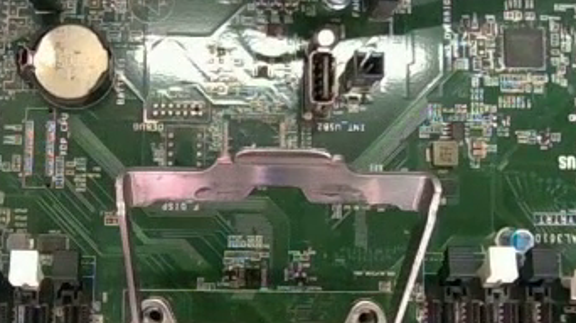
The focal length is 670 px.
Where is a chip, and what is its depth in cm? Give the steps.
Location: (524, 42)
Edge pixels: (502, 48), (546, 48)
Span in pixels = 546 - 502 = 44 px
True span ≈ 1.2 cm
Distance = focal length · true span / span in pixels = 670 · 1.2 / 44 = 18.3 cm
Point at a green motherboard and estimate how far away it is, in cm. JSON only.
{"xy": [565, 128], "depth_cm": 18.1}
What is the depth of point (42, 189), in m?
0.177
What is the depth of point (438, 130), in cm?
18.0
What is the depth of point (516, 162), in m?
0.180
